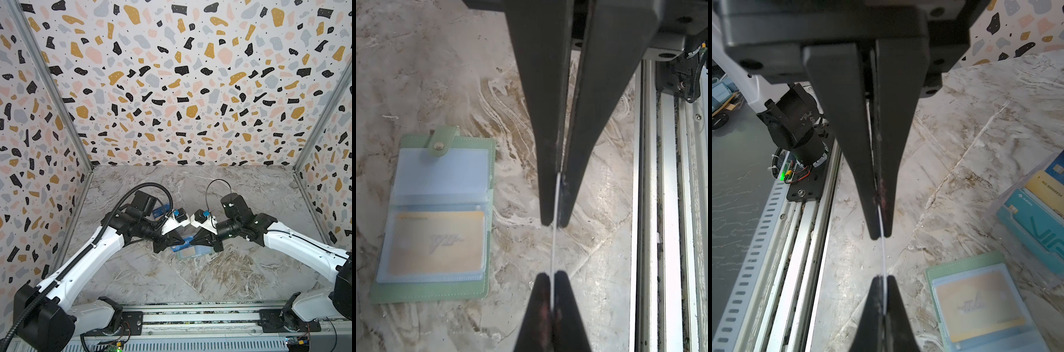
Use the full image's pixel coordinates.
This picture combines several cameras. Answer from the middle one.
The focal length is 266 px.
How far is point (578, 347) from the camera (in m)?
0.064
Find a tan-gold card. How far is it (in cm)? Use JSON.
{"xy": [438, 245], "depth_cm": 26.3}
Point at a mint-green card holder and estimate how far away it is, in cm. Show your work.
Pixel: (430, 293)
Edges: (387, 213), (492, 219)
Span in the image = sqrt((492 - 387)^2 + (219 - 213)^2) = 105 px
Real span: about 10.2 cm
Depth = focal length * real span / span in the image = 266 * 10.2 / 105 = 25.8 cm
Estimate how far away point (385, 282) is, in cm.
24.5
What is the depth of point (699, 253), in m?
0.325
